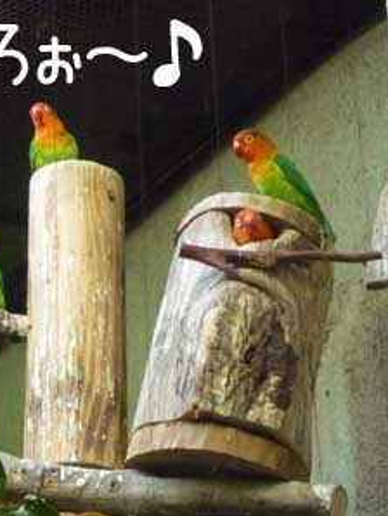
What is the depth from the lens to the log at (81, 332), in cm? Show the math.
Edges: (75, 160), (75, 463)
True size parallel to the image plane ≈ 30.5 cm
Apparent size = 463 - 160 = 303 px
Focal length ≈ 1720 px
Depth = focal length · true size / apparent size = 1720 · 30.5 / 303 = 173.1 cm
